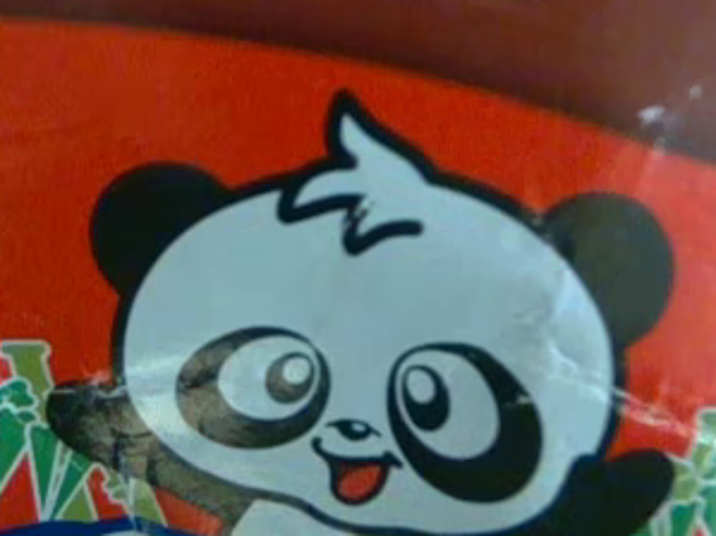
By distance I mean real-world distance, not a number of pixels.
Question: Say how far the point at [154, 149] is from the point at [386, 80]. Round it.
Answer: The distance is about 0.02 m.

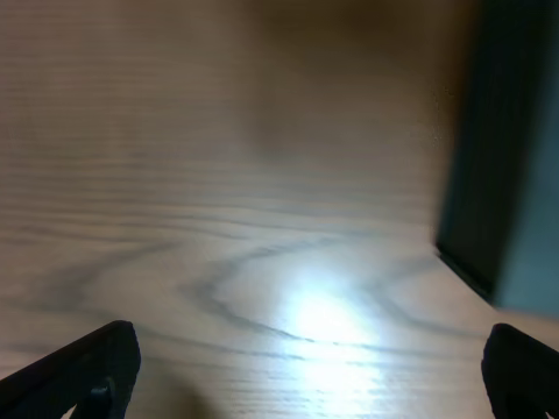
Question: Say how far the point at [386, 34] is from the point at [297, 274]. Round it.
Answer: The distance is about 0.15 m.

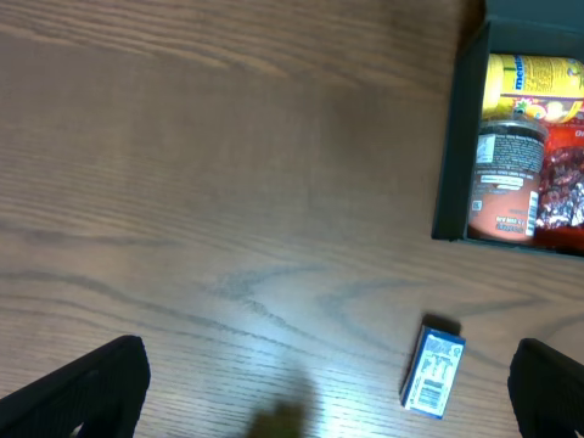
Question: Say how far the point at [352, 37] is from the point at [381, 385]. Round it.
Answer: The distance is about 0.35 m.

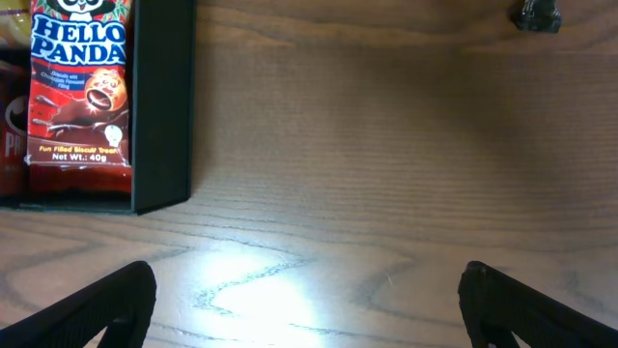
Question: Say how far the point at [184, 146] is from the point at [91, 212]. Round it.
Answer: The distance is about 0.09 m.

